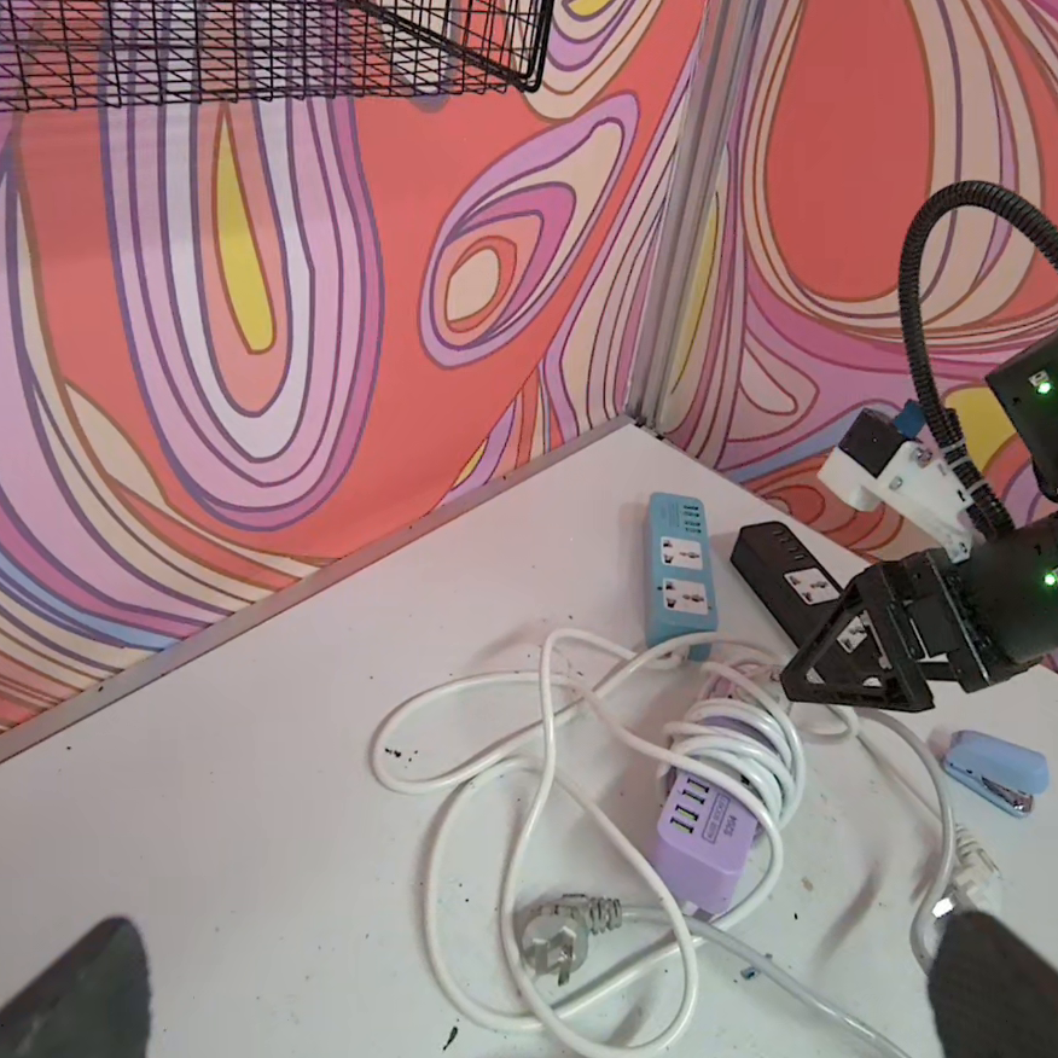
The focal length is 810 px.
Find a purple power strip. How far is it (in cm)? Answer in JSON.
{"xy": [699, 854], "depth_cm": 42.7}
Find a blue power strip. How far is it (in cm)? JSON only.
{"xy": [684, 602], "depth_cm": 63.6}
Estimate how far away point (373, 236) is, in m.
0.575
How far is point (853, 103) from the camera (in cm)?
67.7
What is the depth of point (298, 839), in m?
0.466
